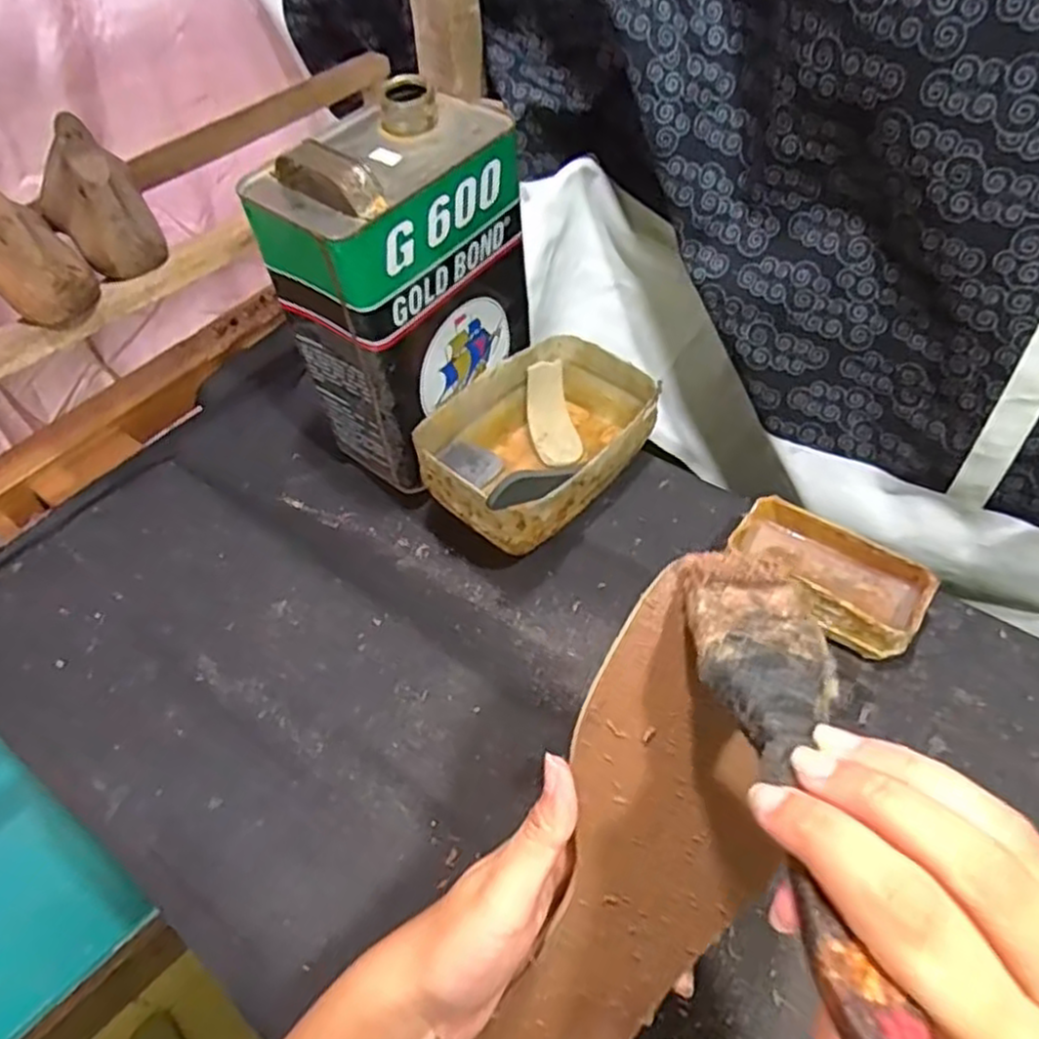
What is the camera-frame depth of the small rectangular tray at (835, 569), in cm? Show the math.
Edges: (730, 533), (921, 625)
Actual size parallel to the image plane: about 14.6 cm
Size in the image = sqrt((921 - 730)^2 + (625 - 533)^2) = 212 px
Focal length: about 750 px
Depth = focal length * actual size / size in the image = 750 * 14.6 / 212 = 51.7 cm
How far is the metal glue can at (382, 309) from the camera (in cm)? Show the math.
Edges: (408, 73), (408, 493)
Actual size parallel to the image plane: about 31.3 cm
Size in the image = 493 - 73 = 420 px
Depth = focal length * actual size / size in the image = 750 * 31.3 / 420 = 55.9 cm
